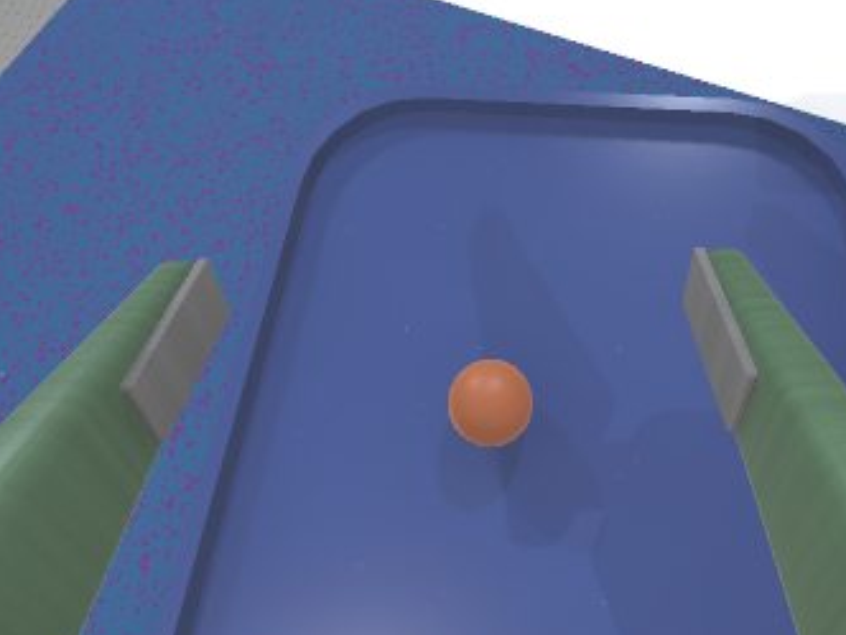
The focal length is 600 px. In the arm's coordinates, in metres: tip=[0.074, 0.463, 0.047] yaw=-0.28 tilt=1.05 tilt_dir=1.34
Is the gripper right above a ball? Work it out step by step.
Ball: pixel (490, 404)
Spot straight below the gripper: (500, 363)
Offset right in the image ≈ -0.003 m
Offset up in the image ≈ -0.012 m
Image right, in the arm's axes = (cos(yaw), sin(yaw)) = (cos(-0.28), sin(-0.28)) = (0.961, -0.276)
Image up, in the arm's axes = (-sin(yaw), cos(yaw)) = (0.276, 0.961)
Move = offset right * image right + offset up * image up = -0.003 * (0.961, -0.276) + (-0.012) * (0.276, 0.961) = (-0.006, -0.011) m
Target = tip + move = (0.074, 0.463) + (-0.006, -0.011) = (0.068, 0.452) m
Length of the move = sqrt((-0.006)^2 + (-0.011)^2) = 0.013 m
Lined up (within 0.02 m)? 0.013 < 0.02, so yes
